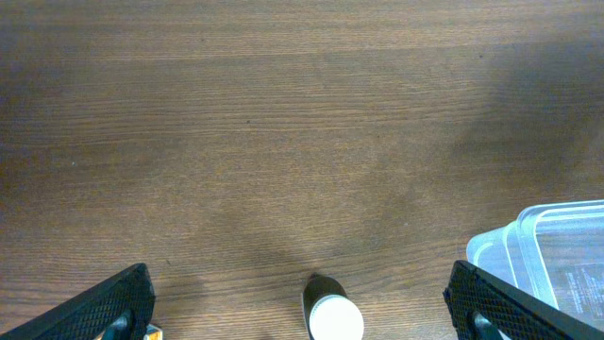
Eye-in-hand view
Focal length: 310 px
Query: How far do the fingertips need to slide left or right to match up with the container at pixel (540,270)?
(A) 16 cm to the left
(B) 16 cm to the right
Result: (B)
Query: in gripper-cam coordinates, is the white cap at pixel (336,317) an up move or a down move?
(A) up
(B) down
Result: (B)
Query: From the tips of the fingers, how far forward along the approach axis is the white cap at pixel (336,317)?
(A) 12 cm
(B) 20 cm
(C) 8 cm
(D) 5 cm
Result: (D)
Query: Give me the side offset to the white cap at pixel (336,317), measured from the fingertips. Round it.
Result: 2 cm to the right.
